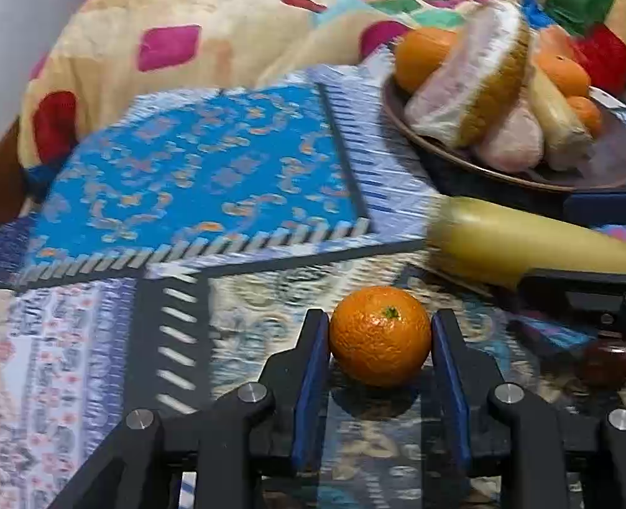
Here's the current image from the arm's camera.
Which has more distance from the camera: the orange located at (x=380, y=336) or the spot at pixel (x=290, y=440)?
the orange located at (x=380, y=336)
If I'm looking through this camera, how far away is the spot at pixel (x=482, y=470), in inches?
around 2.5 inches
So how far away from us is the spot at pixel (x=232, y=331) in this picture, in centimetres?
around 15.1 centimetres
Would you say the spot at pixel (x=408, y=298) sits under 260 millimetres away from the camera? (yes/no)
yes
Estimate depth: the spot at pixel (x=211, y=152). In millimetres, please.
around 235 millimetres
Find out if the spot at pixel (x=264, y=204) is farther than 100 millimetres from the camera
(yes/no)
yes
